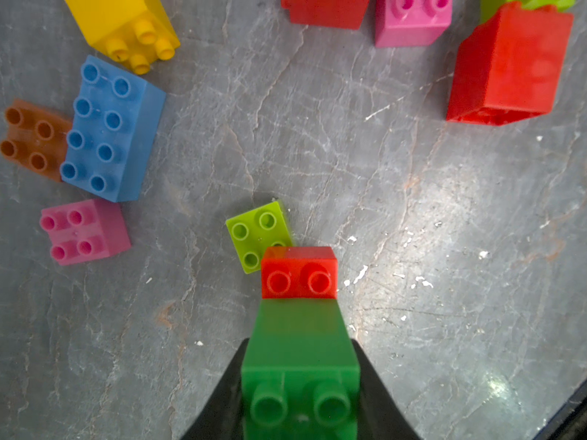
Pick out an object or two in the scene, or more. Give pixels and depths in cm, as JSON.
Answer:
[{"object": "green brick", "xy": [298, 343], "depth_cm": 7.5}, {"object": "grey table", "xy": [446, 267], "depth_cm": 15.7}, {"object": "lime brick", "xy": [258, 231], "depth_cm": 13.7}, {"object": "red brick", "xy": [298, 272], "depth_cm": 10.1}]

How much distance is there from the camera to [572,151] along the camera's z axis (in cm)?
14.2

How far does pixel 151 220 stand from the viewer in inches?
6.32

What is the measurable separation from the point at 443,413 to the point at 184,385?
18.7cm

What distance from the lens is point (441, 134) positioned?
5.67 inches

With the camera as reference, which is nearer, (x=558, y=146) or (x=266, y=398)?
(x=266, y=398)

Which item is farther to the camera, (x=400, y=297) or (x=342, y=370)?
(x=400, y=297)

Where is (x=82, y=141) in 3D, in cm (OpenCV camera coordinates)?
(-10.8, -3.8, 13.0)

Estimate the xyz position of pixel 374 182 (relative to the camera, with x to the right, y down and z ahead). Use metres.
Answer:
(0.049, -0.022, 0.150)

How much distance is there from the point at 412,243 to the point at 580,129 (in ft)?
0.370

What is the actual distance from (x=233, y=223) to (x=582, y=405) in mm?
274

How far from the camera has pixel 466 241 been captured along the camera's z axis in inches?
6.05

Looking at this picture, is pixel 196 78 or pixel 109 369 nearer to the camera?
pixel 196 78

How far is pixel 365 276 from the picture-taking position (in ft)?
0.527

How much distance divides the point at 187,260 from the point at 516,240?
0.692ft

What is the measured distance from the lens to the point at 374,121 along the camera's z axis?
14.5 cm

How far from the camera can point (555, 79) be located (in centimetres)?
10.8

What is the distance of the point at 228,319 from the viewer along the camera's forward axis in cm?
17.0
